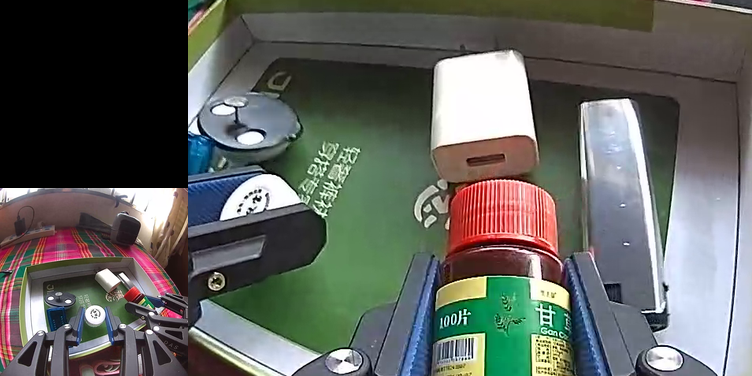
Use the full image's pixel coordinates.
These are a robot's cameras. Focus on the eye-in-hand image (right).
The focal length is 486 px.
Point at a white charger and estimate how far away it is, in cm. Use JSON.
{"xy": [485, 111], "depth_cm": 15.1}
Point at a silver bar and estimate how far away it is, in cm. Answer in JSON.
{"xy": [619, 186], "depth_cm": 13.9}
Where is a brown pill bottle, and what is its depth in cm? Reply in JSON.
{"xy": [505, 328], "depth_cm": 9.2}
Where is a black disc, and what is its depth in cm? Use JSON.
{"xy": [249, 123], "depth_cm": 17.1}
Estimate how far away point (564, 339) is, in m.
0.096
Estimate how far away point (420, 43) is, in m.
0.200
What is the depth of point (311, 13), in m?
0.207
